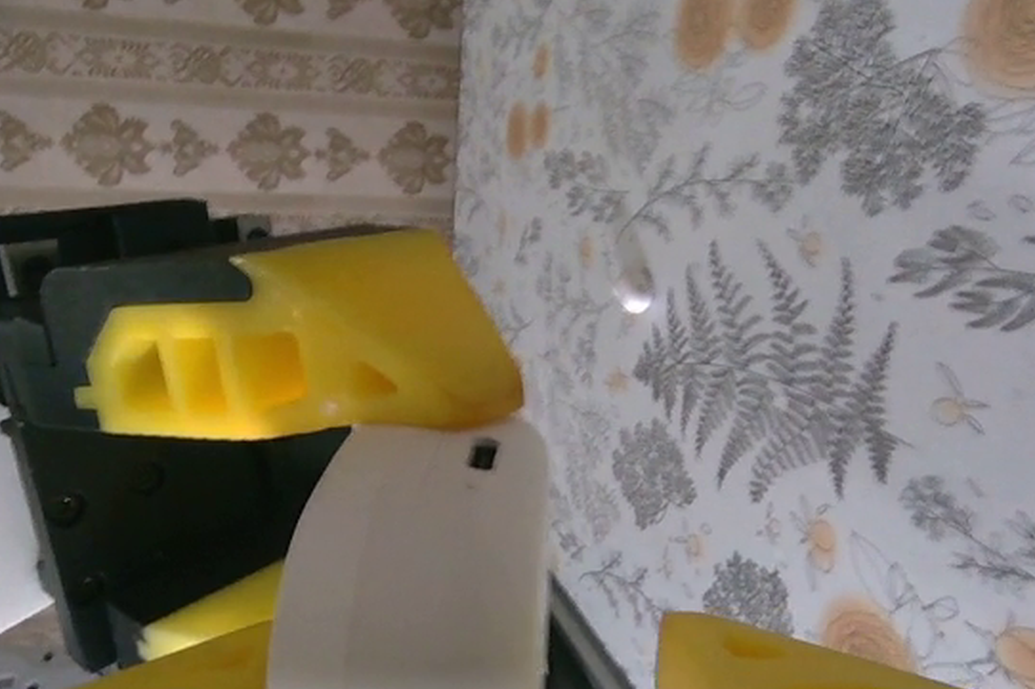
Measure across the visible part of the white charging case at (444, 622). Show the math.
Actual size ≈ 2.6 cm
Opposite edges: (275, 622), (545, 622)
Size in pixels = 545 - 275 = 270 px
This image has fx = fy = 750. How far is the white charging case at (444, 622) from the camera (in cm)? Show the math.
Distance = focal length × actual size / size in pixels = 750 × 2.6 / 270 = 7.2 cm
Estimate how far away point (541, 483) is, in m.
0.084
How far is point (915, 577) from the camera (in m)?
0.219
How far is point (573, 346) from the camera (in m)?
0.440
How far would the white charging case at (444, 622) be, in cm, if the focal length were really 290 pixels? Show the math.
Distance = focal length × actual size / size in pixels = 290 × 2.6 / 270 = 2.8 cm
